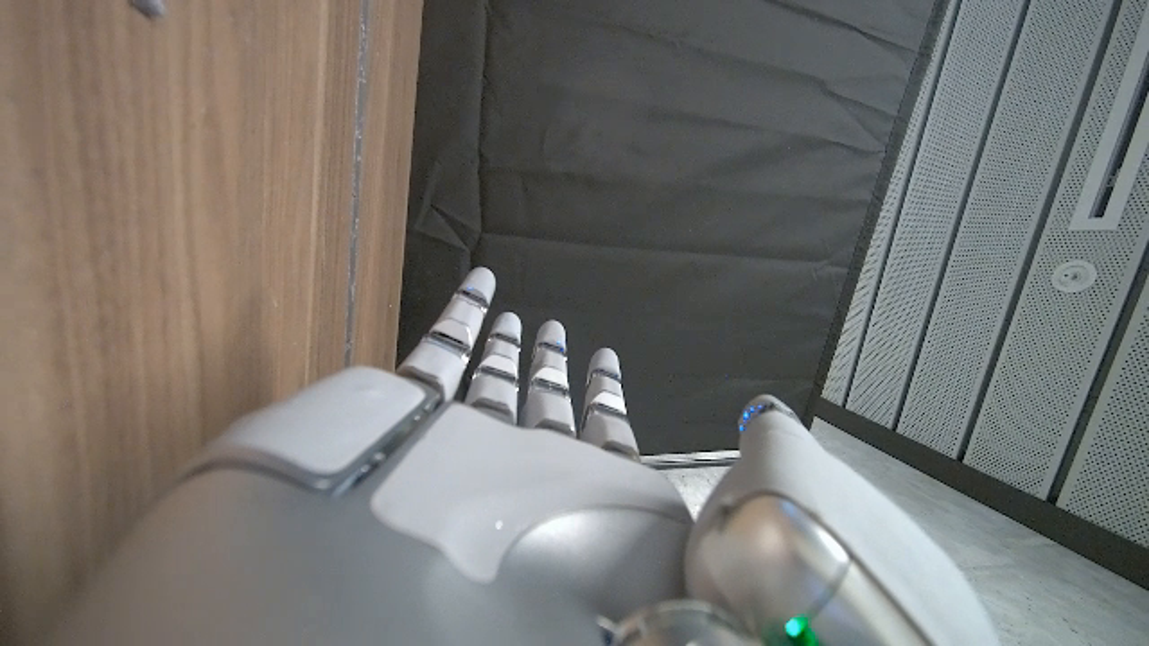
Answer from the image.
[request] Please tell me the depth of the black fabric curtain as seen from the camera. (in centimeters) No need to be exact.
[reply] Approximately 66 cm.
